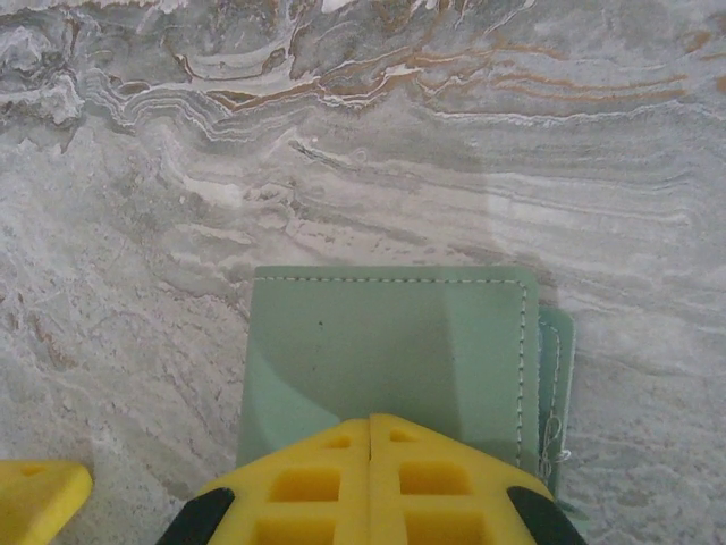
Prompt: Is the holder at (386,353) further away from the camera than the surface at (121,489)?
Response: nope

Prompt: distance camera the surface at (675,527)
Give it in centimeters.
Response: 8.1 centimeters

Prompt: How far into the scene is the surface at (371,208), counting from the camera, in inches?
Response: 4.4 inches

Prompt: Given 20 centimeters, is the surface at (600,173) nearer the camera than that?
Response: yep

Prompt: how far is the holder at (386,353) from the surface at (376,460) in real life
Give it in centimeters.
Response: 2.8 centimeters

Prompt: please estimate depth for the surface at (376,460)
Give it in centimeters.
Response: 7.3 centimeters

